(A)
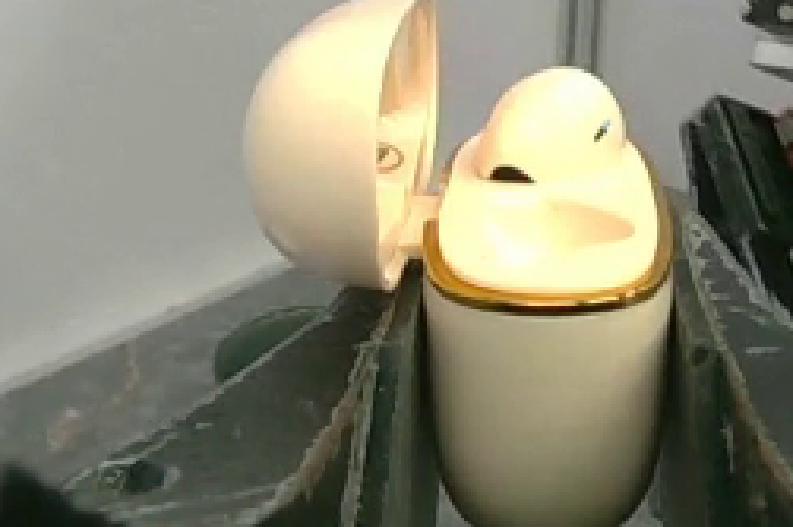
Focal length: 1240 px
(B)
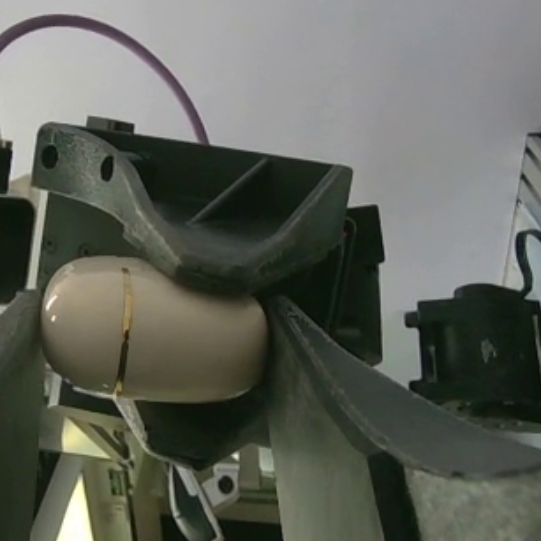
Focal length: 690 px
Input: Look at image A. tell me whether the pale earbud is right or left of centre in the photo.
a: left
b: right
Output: b
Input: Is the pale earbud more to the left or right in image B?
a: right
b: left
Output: b
